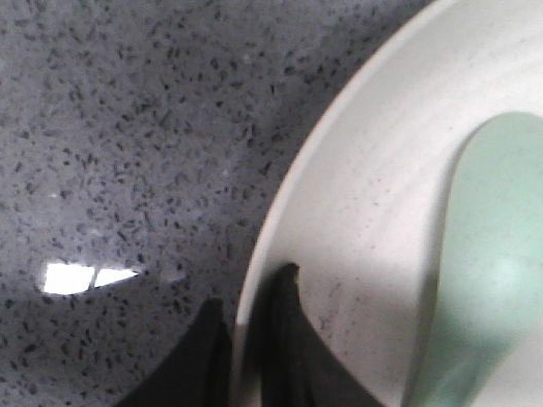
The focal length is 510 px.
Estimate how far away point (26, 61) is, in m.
0.132
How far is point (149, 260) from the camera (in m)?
0.137
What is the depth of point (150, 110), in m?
0.135
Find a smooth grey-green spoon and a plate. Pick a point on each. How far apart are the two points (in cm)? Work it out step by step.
Smooth grey-green spoon: at (516, 197), depth ≈ 14.2 cm
Plate: at (354, 216), depth ≈ 14.0 cm
Offset in the image plane ≈ 4.5 cm
Depth offset = 14.2 - 14.0 = 0.2 cm
Straight-line distance = √(offset in the image plane² + depth offset²) = √(4.5² + 0.2²) = 4.5 cm
